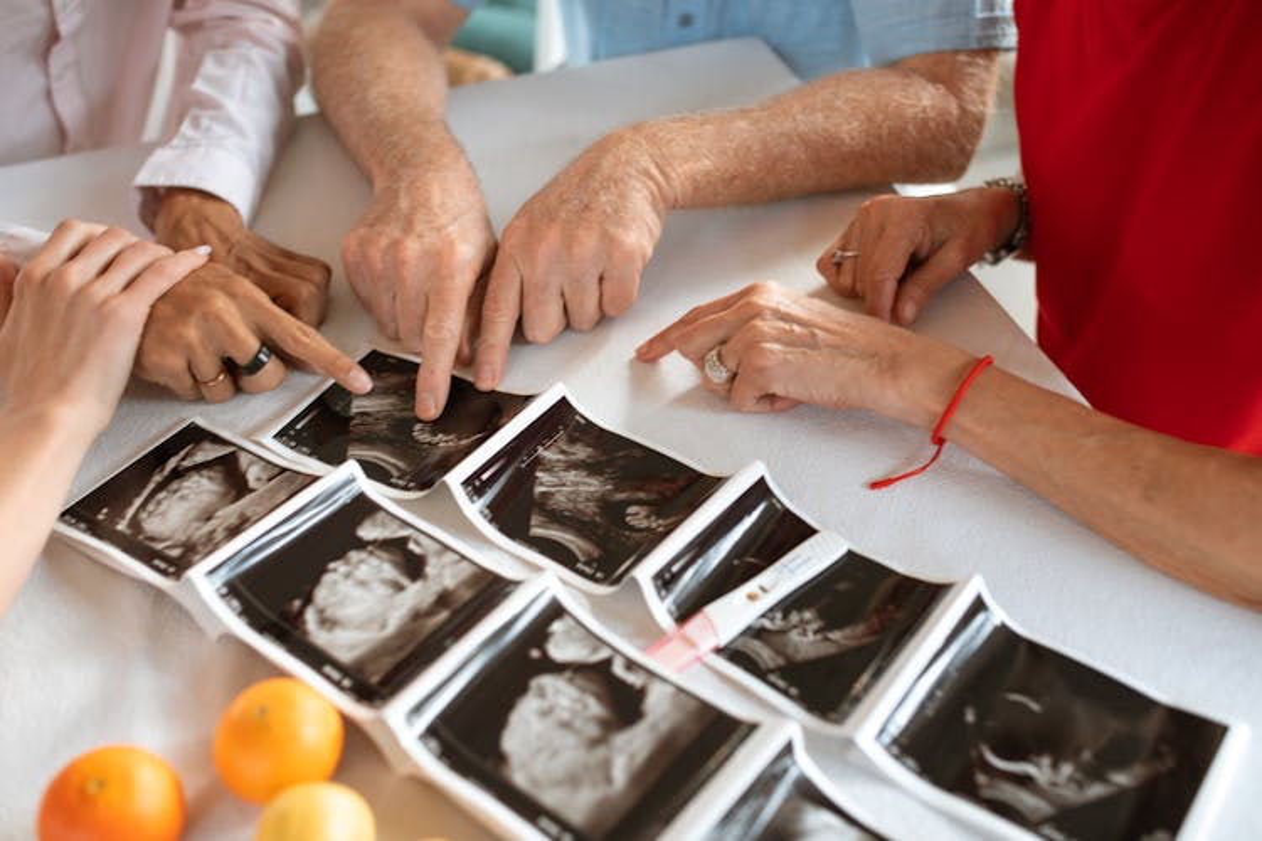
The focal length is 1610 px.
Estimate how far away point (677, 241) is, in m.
1.10
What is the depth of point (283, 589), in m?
0.82
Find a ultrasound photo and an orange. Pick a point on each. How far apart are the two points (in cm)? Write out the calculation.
Ultrasound photo: pixel (359, 596), depth: about 81.8 cm
Orange: pixel (276, 739), depth: about 73.1 cm
Offset in the image plane: about 6.0 cm
Depth offset = 81.8 - 73.1 = 8.7 cm
Total distance = sqrt(offset in the image plane^2 + depth offset^2) = sqrt(6.0^2 + 8.7^2) = 10.6 cm
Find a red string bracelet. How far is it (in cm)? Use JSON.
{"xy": [938, 426], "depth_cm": 90.6}
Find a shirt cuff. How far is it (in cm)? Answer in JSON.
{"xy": [196, 177], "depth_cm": 108.6}
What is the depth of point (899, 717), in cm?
77.0
